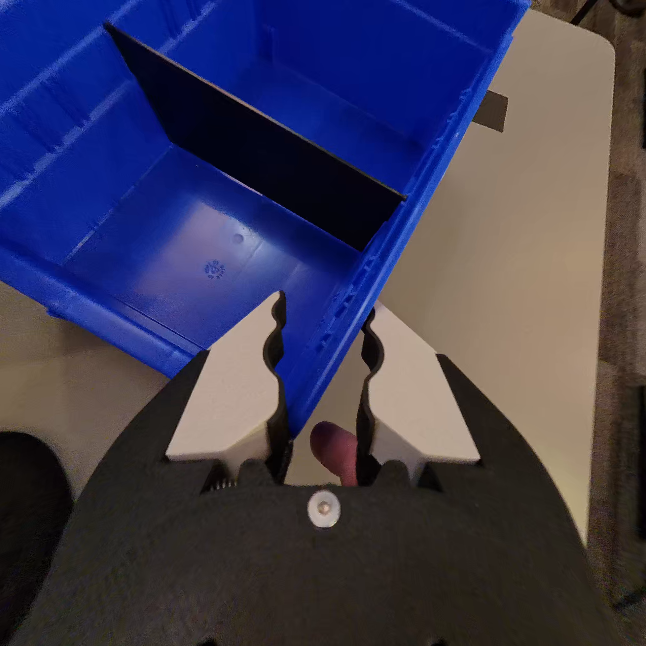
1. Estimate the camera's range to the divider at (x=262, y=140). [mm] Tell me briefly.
The divider at (x=262, y=140) sits 168 mm from the camera.
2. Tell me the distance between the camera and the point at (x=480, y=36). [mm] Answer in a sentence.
In this image, the depth of the point at (x=480, y=36) is roughly 178 mm.
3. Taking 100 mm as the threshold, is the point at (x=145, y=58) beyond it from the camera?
yes
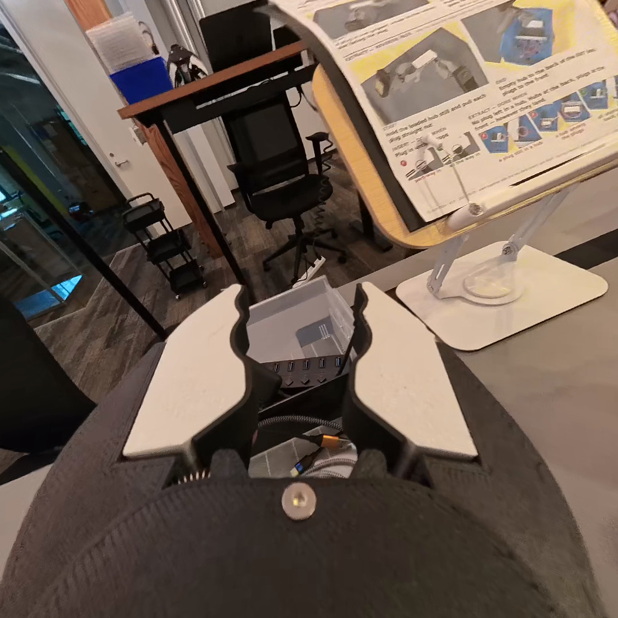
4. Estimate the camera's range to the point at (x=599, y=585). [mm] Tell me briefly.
The point at (x=599, y=585) sits 199 mm from the camera.
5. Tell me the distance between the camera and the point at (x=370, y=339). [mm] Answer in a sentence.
In this image, the depth of the point at (x=370, y=339) is roughly 93 mm.
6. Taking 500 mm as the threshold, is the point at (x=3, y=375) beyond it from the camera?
yes
